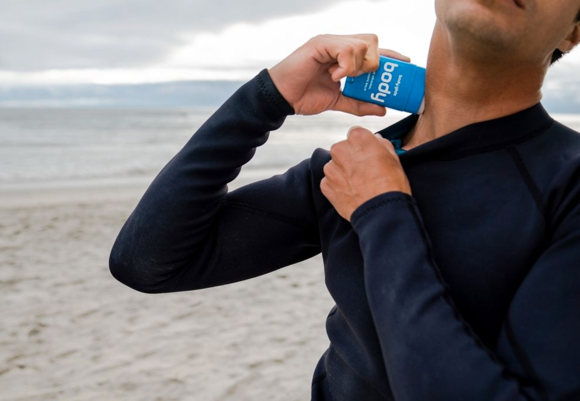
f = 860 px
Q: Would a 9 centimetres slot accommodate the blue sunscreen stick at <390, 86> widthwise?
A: Yep.
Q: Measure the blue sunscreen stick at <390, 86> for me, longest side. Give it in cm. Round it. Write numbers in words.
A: Nine centimetres.
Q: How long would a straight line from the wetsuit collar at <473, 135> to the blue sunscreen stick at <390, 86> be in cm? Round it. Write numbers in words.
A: Twelve centimetres.
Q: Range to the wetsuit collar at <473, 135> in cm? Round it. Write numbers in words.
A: Eighty-eight centimetres.
